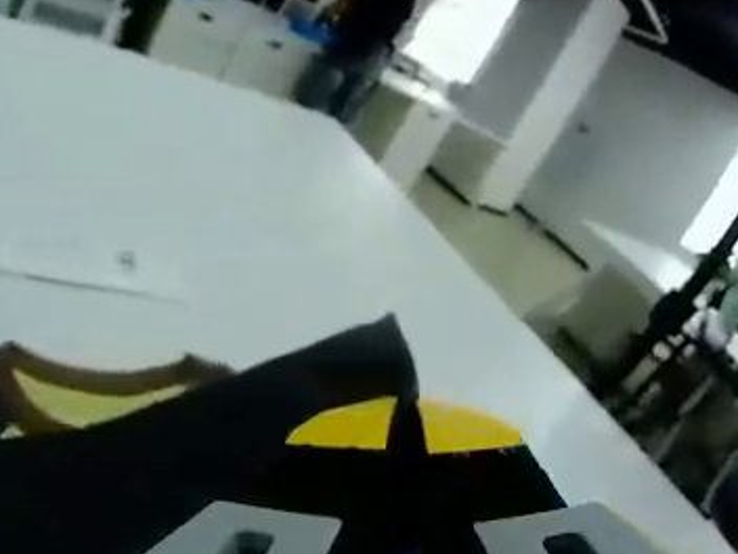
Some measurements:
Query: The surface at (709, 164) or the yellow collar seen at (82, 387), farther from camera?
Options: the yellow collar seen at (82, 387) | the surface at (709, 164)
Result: the surface at (709, 164)
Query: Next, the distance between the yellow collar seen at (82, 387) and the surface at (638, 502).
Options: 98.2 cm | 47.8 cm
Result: 47.8 cm
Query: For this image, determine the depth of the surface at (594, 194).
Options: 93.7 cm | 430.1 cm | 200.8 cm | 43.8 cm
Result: 430.1 cm
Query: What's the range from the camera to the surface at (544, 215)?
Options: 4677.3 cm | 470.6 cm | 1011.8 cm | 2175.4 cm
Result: 470.6 cm
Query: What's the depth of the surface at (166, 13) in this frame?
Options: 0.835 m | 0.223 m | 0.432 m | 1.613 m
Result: 1.613 m
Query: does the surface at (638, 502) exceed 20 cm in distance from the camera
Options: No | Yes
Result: Yes
